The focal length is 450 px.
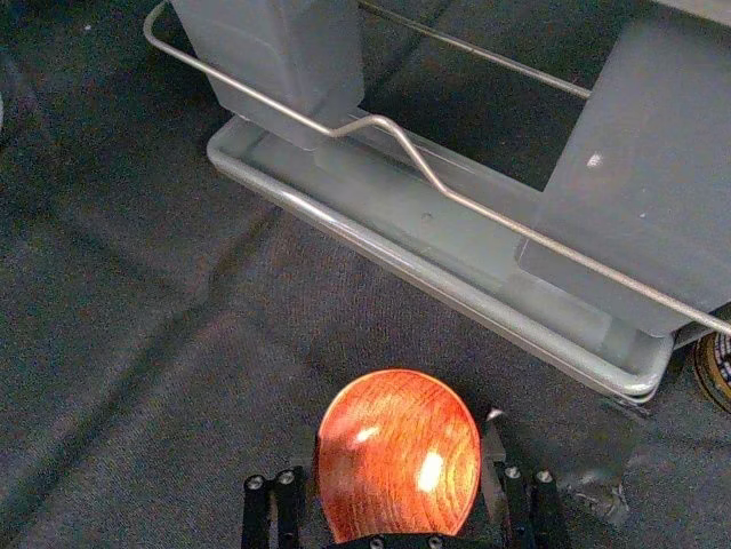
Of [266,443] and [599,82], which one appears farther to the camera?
[266,443]

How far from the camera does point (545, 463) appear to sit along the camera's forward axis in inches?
7.35

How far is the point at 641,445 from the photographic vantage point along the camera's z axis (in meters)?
0.185

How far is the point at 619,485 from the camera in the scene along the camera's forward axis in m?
0.181

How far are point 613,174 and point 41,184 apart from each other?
28.6cm

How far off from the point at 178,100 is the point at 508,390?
247mm

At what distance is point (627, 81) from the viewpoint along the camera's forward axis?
0.310 ft

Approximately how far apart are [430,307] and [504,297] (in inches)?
1.32

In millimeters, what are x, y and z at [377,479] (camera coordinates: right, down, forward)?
(4, 71, 156)

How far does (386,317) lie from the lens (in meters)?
0.211

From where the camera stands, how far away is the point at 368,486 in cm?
15.5

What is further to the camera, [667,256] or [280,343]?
[280,343]

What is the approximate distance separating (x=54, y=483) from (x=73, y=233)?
124 mm

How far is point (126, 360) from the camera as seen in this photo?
0.216m

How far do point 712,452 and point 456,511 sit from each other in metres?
0.117

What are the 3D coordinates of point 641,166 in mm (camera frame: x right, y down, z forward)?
(67, -27, 108)

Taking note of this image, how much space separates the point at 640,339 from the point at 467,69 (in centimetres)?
18.0

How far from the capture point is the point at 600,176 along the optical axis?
0.119 meters

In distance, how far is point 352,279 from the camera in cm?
21.9

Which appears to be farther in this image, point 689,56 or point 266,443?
point 266,443

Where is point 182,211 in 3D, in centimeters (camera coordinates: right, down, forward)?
(-9.8, -3.5, 24.1)

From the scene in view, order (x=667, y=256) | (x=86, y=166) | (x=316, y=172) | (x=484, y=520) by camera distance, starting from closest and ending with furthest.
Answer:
(x=667, y=256) → (x=484, y=520) → (x=316, y=172) → (x=86, y=166)

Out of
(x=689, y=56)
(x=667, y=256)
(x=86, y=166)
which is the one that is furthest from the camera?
(x=86, y=166)
